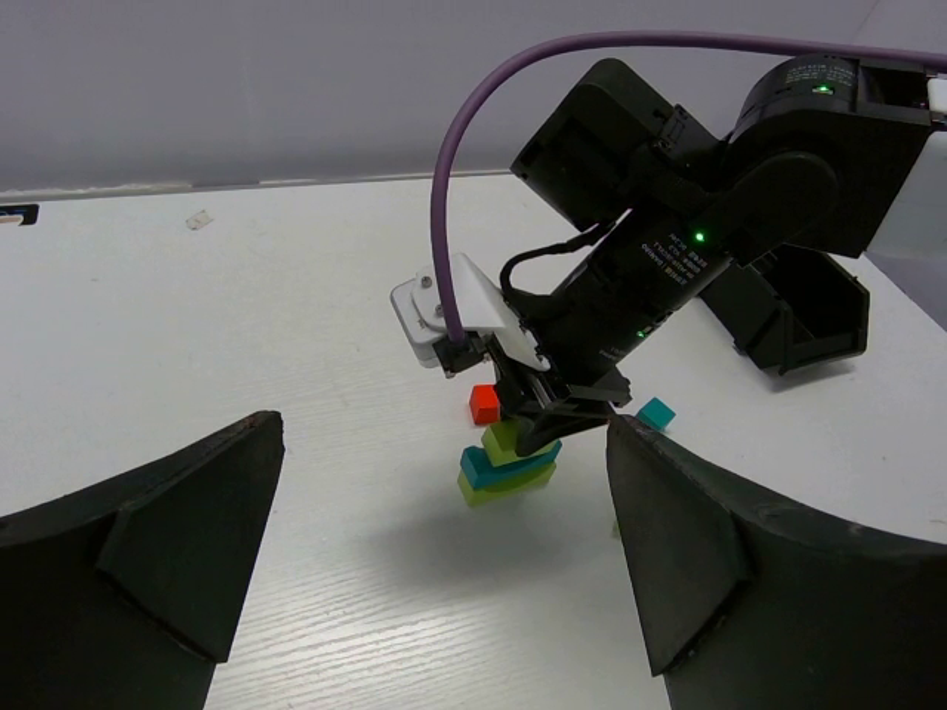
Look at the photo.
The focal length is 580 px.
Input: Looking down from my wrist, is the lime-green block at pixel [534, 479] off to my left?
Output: No.
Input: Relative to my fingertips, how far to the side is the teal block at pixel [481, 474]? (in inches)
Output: Right: 0.7 in.
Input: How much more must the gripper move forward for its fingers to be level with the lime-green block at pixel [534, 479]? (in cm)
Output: About 14.7 cm.
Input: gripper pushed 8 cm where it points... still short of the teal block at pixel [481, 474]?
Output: Yes.
